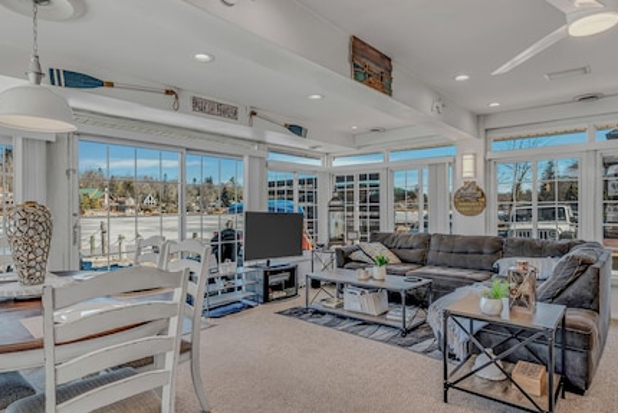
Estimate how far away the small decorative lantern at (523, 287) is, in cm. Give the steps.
Edge pixels: (523, 261), (523, 310)
Physical span ≈ 31.8 cm
Span in pixels = 310 - 261 = 49 px
Focal length ≈ 410 px
Depth = focal length × physical span / span in pixels = 410 × 31.8 / 49 = 266.1 cm
